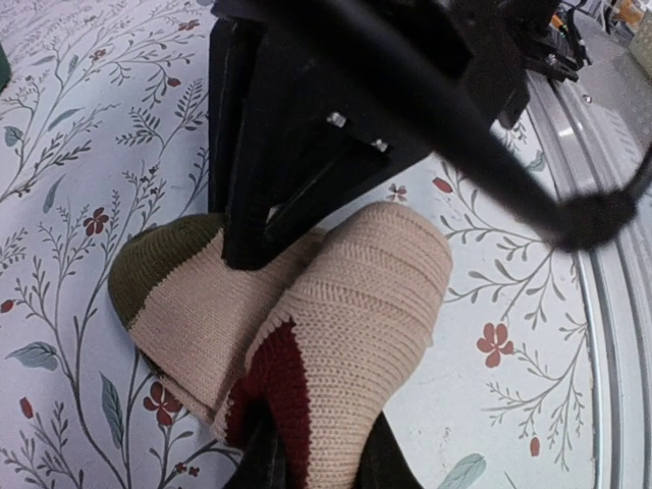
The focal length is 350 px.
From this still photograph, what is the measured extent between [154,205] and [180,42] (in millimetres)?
146

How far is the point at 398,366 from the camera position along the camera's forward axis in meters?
0.079

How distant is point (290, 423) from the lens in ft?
0.221

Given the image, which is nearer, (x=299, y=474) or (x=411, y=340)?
(x=299, y=474)

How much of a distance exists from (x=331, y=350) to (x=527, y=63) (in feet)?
0.933

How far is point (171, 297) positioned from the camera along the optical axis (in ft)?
0.345

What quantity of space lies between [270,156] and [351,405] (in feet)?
0.215

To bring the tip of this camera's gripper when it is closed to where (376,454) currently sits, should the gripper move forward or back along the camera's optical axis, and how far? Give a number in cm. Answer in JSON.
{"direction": "back", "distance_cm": 2.9}

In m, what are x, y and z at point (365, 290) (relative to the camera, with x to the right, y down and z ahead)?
(0.010, 0.012, 0.081)

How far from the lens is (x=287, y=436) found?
66mm

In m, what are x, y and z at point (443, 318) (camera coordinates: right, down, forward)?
(0.048, 0.032, 0.131)

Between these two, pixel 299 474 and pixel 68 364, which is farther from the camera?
pixel 68 364

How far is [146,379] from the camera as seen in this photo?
0.110 m

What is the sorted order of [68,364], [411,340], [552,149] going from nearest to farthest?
[411,340] < [68,364] < [552,149]

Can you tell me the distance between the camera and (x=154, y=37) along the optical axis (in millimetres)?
213

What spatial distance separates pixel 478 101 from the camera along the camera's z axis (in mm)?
77

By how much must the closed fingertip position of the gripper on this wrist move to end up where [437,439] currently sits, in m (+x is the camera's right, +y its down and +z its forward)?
(0.042, 0.022, 0.015)

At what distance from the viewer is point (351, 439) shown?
0.213ft

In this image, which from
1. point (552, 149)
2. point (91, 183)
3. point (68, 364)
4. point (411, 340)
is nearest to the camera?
point (411, 340)

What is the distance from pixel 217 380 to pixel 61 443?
3.04 inches

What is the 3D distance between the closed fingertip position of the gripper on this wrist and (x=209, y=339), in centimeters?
4.3

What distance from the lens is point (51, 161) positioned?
0.153 meters

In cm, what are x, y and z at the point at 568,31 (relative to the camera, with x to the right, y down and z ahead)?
(29.0, -24.6, 28.7)

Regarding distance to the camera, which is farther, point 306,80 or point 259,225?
point 259,225

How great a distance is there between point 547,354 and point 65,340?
0.675 feet

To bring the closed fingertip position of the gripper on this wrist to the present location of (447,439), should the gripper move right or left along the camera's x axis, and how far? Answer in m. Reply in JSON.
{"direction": "right", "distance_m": 0.046}

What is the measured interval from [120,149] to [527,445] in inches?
9.32
